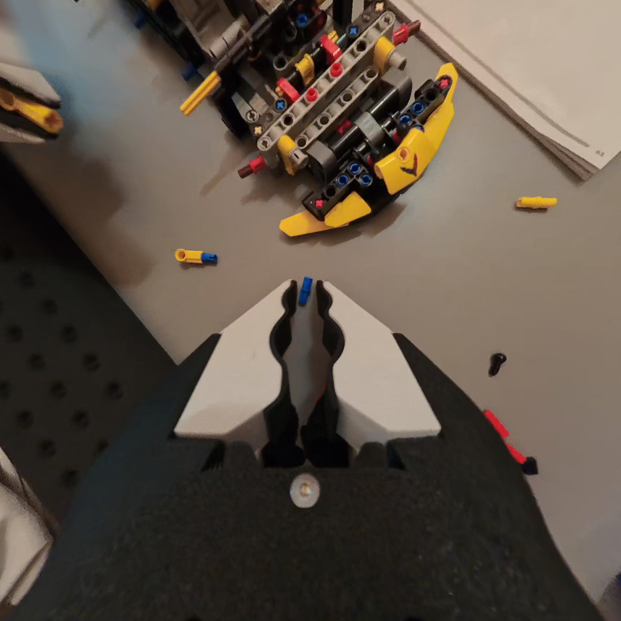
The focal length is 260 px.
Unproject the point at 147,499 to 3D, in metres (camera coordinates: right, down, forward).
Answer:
(-0.032, 0.037, 0.052)

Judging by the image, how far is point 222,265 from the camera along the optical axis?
16.2 cm

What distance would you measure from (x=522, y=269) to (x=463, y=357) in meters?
0.06

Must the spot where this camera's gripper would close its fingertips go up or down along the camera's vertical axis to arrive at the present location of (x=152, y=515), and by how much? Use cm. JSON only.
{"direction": "down", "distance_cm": 5.2}

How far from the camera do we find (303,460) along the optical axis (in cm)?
15.6

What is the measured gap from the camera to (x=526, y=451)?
0.462 feet

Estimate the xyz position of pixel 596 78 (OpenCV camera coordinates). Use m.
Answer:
(0.147, -0.120, 0.134)

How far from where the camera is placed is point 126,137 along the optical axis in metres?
0.17

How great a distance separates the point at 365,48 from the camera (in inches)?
4.91

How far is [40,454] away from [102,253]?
0.12 m

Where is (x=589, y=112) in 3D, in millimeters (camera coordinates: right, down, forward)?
(144, -102, 134)

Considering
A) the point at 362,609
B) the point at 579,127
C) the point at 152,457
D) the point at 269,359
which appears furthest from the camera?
the point at 579,127

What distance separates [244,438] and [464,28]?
8.84 inches

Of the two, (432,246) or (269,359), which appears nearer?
(269,359)

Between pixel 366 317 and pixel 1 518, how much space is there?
0.31m

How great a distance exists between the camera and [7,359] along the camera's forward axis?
0.15 m

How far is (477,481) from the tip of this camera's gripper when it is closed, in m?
0.12

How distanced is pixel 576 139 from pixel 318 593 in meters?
0.21

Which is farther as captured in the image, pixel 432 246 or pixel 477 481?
pixel 432 246

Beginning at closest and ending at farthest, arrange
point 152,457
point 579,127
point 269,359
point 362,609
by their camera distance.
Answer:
1. point 362,609
2. point 152,457
3. point 269,359
4. point 579,127

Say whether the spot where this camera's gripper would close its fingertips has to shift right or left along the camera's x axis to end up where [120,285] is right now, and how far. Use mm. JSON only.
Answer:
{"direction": "left", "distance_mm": 124}

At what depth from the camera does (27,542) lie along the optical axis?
0.21 metres

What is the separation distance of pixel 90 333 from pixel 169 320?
41mm

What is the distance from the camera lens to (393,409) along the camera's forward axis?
0.225 feet

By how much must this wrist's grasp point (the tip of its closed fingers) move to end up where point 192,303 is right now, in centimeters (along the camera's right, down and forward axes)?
(-7.3, 1.1, 1.2)

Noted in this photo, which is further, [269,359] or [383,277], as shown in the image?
[383,277]

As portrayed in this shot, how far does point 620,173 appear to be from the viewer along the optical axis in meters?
0.13
